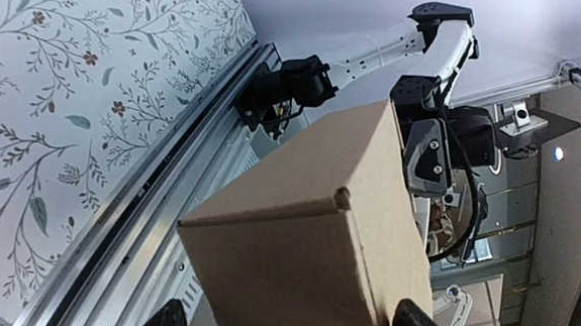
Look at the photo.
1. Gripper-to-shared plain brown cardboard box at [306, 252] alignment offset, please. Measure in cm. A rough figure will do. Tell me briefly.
Jog 0 cm right and 3 cm up.
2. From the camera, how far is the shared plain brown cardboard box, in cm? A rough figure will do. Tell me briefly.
Close to 8 cm.
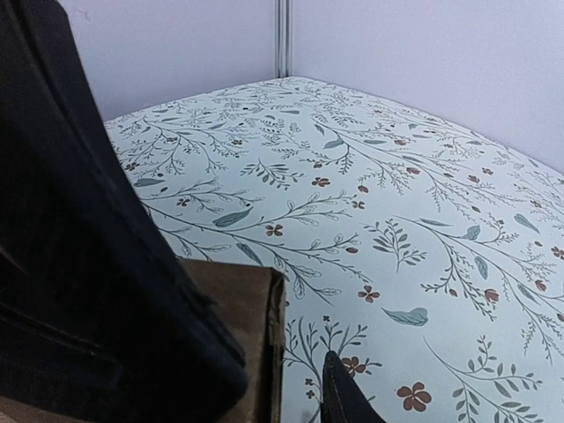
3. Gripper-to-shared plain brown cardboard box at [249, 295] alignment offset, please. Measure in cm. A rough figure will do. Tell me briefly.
Jog 1 cm left and 4 cm up.
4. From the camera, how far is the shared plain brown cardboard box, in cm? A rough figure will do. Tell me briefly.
Close to 6 cm.
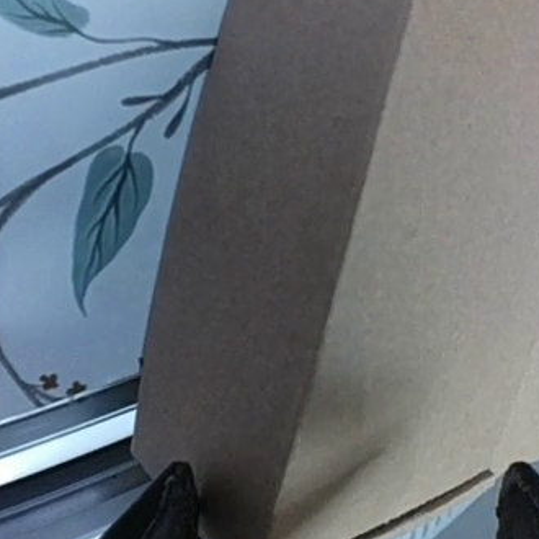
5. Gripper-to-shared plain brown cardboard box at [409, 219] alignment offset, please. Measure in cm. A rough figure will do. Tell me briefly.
Jog 1 cm right and 5 cm up.
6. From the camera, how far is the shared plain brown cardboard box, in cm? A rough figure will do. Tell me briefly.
Close to 9 cm.
